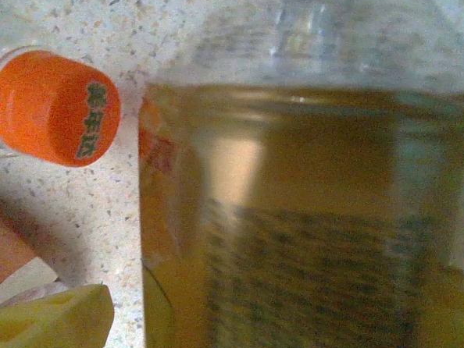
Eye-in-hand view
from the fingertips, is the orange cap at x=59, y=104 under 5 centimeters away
no

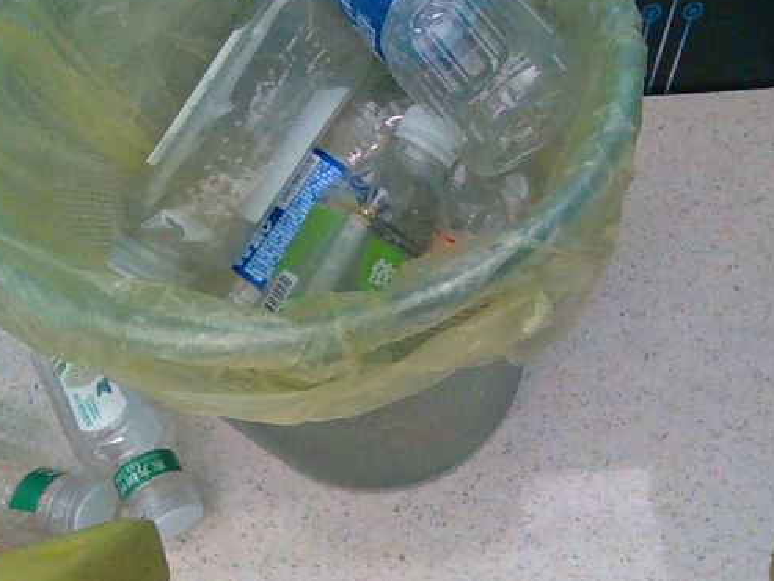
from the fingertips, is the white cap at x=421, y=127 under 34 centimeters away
yes

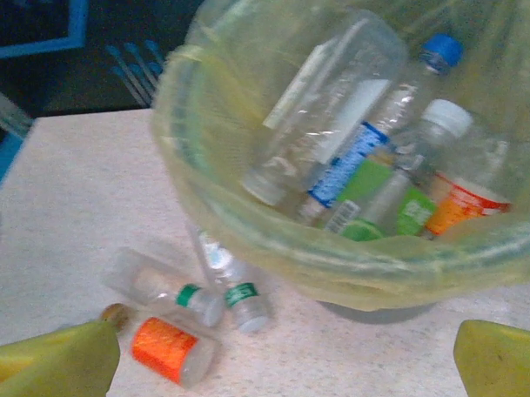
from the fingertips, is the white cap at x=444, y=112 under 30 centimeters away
yes

